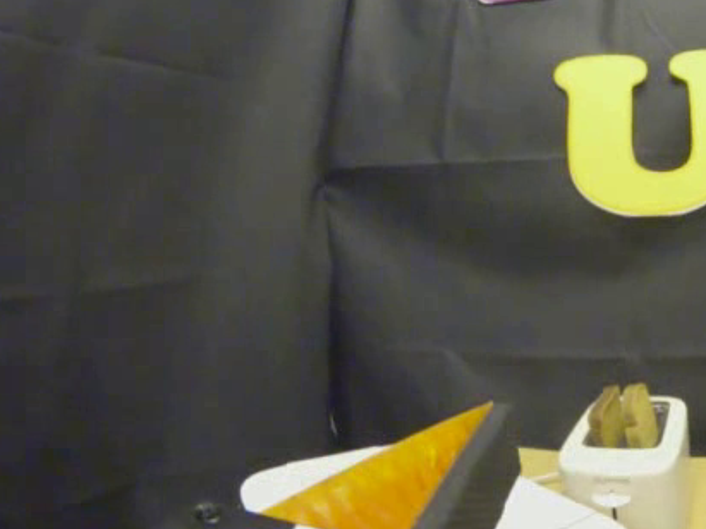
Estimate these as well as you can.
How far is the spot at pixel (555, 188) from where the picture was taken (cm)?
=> Around 89.0 centimetres
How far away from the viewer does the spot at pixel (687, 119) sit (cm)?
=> Around 73.5 centimetres
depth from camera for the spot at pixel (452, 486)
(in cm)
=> Around 11.5 centimetres
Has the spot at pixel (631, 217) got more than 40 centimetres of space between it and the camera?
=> Yes
